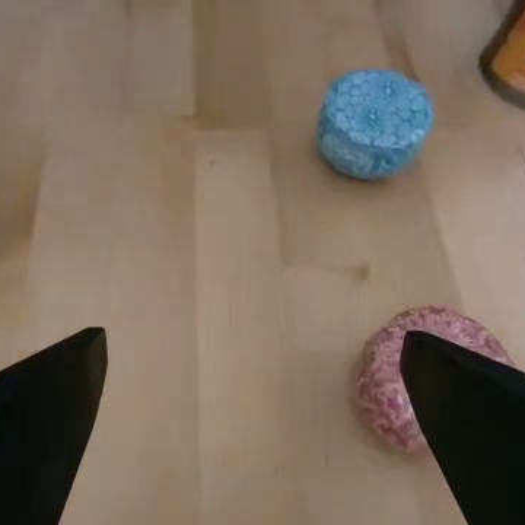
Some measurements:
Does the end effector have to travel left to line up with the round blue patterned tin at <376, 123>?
No

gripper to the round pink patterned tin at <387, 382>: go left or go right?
Right

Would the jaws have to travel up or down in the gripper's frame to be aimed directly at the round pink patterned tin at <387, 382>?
Down

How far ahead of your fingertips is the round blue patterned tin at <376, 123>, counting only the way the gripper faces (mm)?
176 millimetres

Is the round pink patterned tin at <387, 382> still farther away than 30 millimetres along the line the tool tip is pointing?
Yes

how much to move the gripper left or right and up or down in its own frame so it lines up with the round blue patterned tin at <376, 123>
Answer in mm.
Right 83 millimetres / up 41 millimetres

